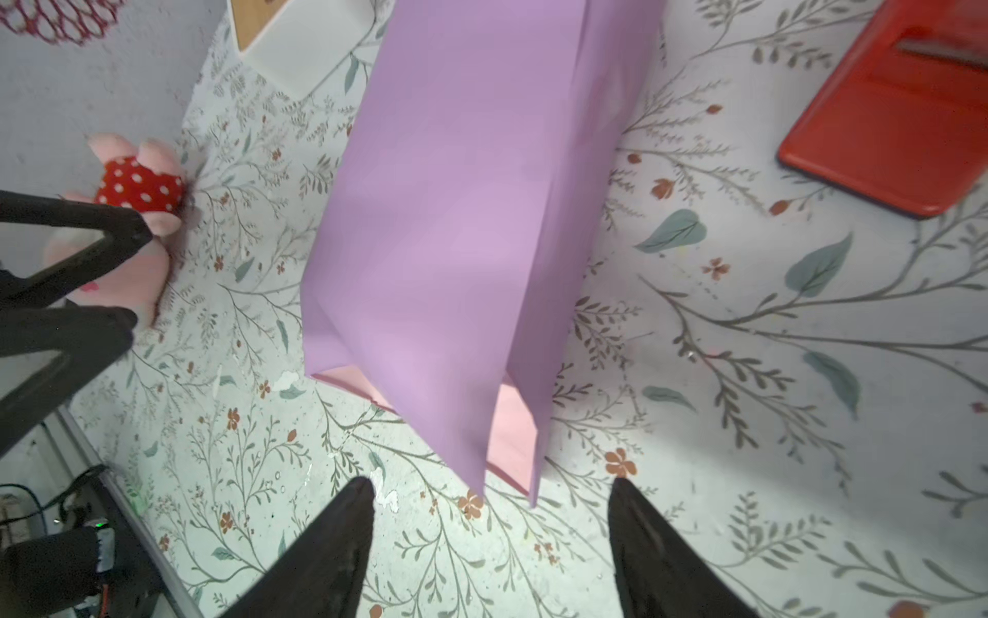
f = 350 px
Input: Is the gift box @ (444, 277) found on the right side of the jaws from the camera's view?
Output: no
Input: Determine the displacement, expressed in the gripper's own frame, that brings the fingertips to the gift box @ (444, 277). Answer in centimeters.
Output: 2.0 left, 3.2 up, 7.0 forward
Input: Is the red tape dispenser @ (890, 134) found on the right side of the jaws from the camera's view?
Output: yes
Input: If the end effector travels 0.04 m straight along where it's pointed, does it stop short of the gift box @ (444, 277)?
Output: yes
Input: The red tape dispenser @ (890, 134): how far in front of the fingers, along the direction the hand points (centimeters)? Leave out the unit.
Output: 8.0
